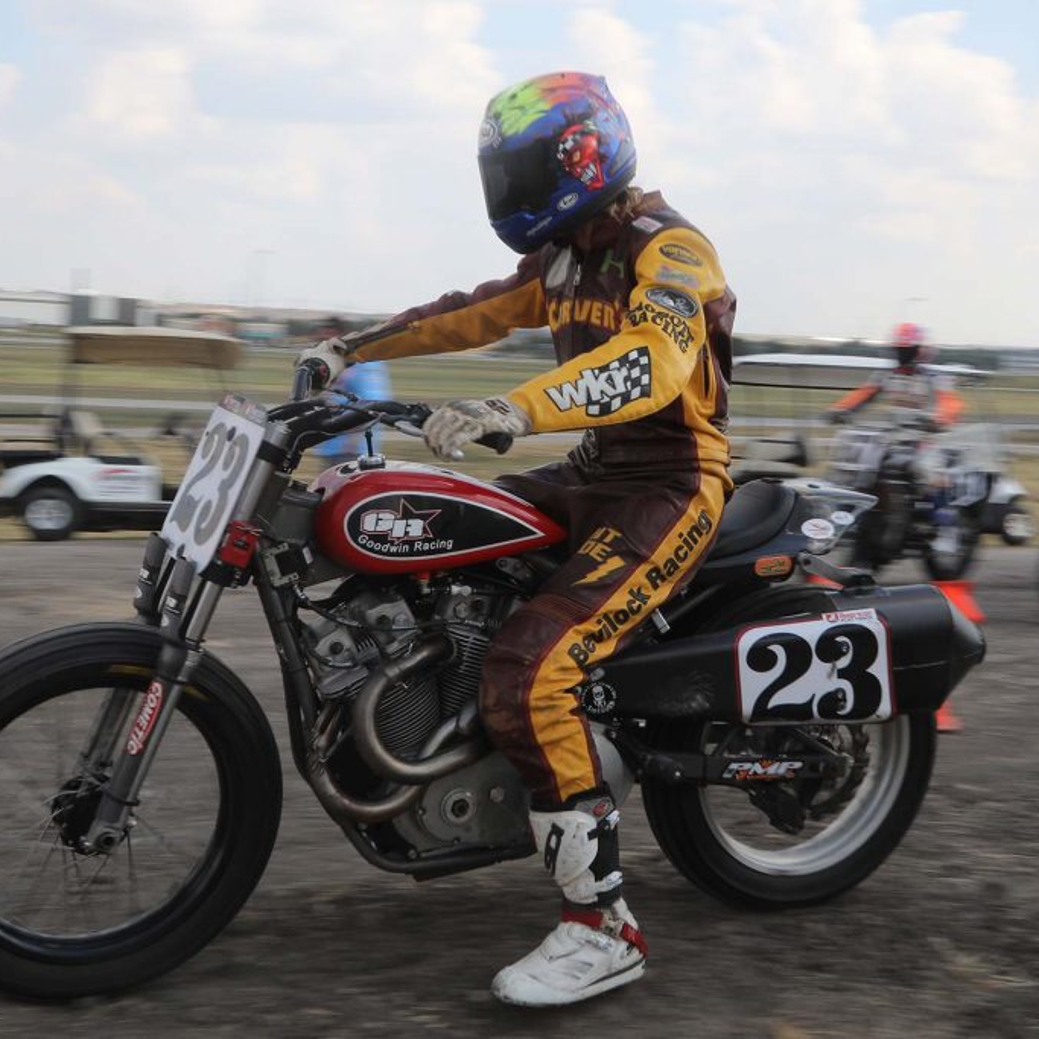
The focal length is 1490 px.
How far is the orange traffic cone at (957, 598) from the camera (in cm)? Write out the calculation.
Edges: (941, 581), (980, 623)
Actual size ~ 32.9 cm
Size in pixels = sqrt((980 - 941)**2 + (623 - 581)**2) = 57 px
Distance = focal length * actual size / size in pixels = 1490 * 32.9 / 57 = 860.0 cm
